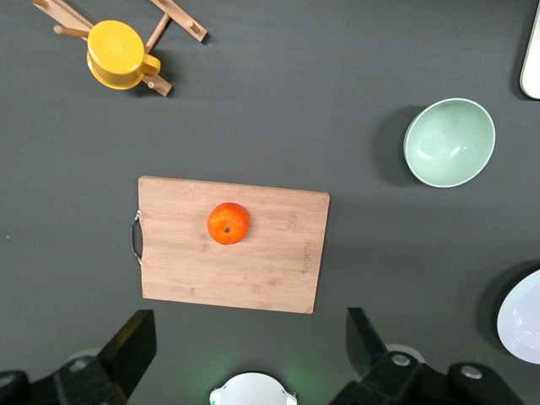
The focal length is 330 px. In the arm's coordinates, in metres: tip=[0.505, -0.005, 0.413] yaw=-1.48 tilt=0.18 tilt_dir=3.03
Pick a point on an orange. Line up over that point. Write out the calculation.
Orange: at (228, 224)
Going straight down, the gripper lands at: (274, 179)
Gap right in the image ≈ -0.074 m
Gap up in the image ≈ -0.059 m
Image right, in the arm's axes = (cos(yaw), sin(yaw)) = (cos(-1.48), sin(-1.48)) = (0.091, -0.996)
Image up, in the arm's axes = (-sin(yaw), cos(yaw)) = (0.996, 0.091)
Move = gap right × image right + gap up × image up = -0.074 × (0.091, -0.996) + (-0.059) × (0.996, 0.091) = (-0.065, 0.068) m
New position = tip + move = (0.505, -0.005) + (-0.065, 0.068) = (0.440, 0.063) m
Distance to move = √((-0.065)² + 0.068²) = 0.094 m
Lined up to begin with (within 0.02 m)? 0.094 ≥ 0.02, so no
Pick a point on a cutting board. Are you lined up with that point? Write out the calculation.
Cutting board: at (268, 270)
Going straight down, the gripper lands at: (274, 179)
Gap right in the image ≈ -0.014 m
Gap up in the image ≈ -0.168 m
Image right, in the arm's axes = (cos(yaw), sin(yaw)) = (cos(-1.48), sin(-1.48)) = (0.091, -0.996)
Image up, in the arm's axes = (-sin(yaw), cos(yaw)) = (0.996, 0.091)
Move = gap right × image right + gap up × image up = -0.014 × (0.091, -0.996) + (-0.168) × (0.996, 0.091) = (-0.169, -0.001) m
New position = tip + move = (0.505, -0.005) + (-0.169, -0.001) = (0.336, -0.006) m
Distance to move = √((-0.169)² + (-0.001)²) = 0.169 m
Lined up (within 0.02 m)? 0.169 ≥ 0.02, so no
